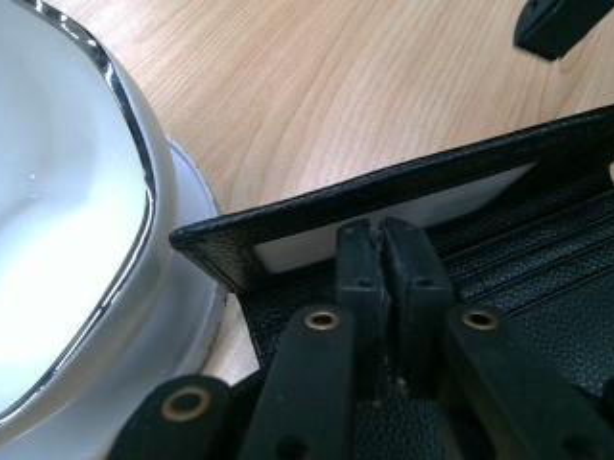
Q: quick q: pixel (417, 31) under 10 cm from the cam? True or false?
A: false
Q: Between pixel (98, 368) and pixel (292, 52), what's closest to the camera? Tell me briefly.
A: Pixel (98, 368), I think.
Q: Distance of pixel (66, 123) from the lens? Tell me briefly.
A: About 16.9 cm.
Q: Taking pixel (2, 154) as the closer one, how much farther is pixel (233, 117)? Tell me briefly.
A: Approximately 5.1 cm.
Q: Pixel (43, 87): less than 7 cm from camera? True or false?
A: false
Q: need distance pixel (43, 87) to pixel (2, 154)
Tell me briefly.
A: That's roughly 3.2 cm.
